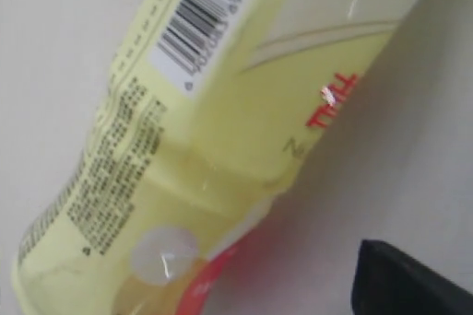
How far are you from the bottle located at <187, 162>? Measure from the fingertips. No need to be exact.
3 centimetres
